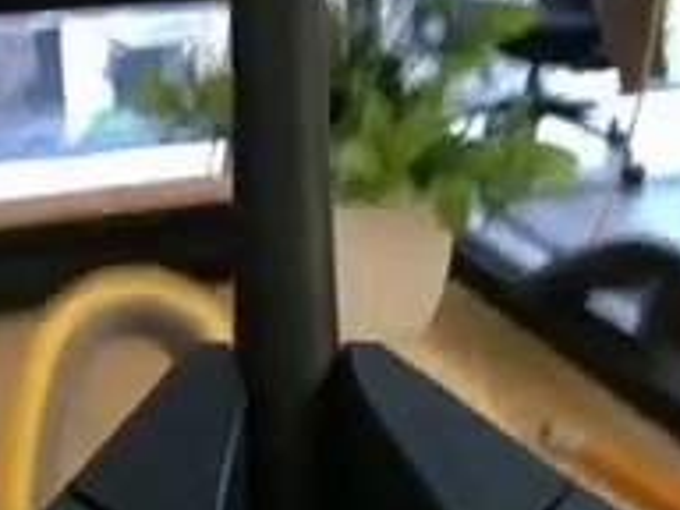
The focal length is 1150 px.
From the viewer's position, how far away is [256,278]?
10.6 cm

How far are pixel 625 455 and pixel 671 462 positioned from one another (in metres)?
0.015

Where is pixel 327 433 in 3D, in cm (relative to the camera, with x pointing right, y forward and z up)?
(-0.1, 9.6, -1.4)

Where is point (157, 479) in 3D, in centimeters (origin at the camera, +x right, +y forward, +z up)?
(-1.2, 7.6, -1.5)

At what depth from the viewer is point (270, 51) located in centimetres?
11.5

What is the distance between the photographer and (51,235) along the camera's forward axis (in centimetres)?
57.5

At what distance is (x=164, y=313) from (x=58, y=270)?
1.271 feet

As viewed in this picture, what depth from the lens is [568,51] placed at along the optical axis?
3375 mm

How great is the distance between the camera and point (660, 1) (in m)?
2.988

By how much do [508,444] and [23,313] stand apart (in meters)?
0.468

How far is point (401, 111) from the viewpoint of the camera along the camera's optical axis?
0.449 meters

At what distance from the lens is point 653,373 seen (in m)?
0.457

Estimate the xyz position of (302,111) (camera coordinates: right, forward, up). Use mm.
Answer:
(-4, 113, 14)

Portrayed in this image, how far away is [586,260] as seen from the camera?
0.507 meters

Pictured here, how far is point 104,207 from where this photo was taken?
2.022ft
